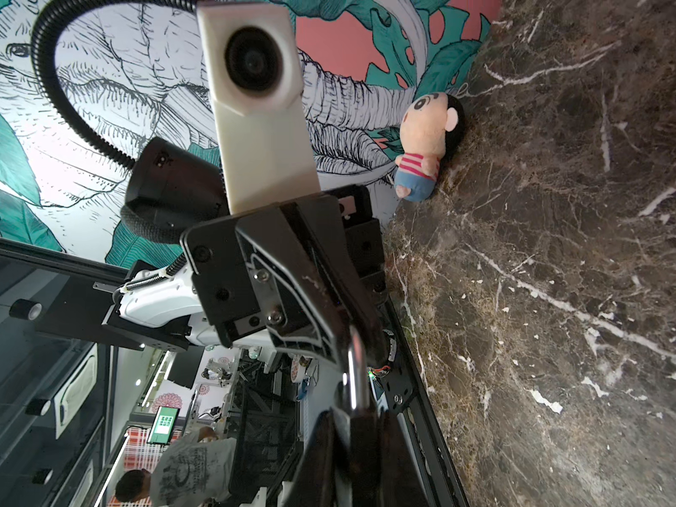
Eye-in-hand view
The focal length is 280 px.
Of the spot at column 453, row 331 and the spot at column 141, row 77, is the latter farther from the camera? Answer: Yes.
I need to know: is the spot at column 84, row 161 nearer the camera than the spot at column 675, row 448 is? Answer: No.
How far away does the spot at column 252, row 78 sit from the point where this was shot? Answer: 11.5 centimetres.
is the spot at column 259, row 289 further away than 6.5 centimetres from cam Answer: Yes.
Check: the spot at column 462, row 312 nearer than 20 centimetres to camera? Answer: No.
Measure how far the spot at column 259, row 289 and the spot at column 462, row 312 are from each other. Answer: 31.9 centimetres.
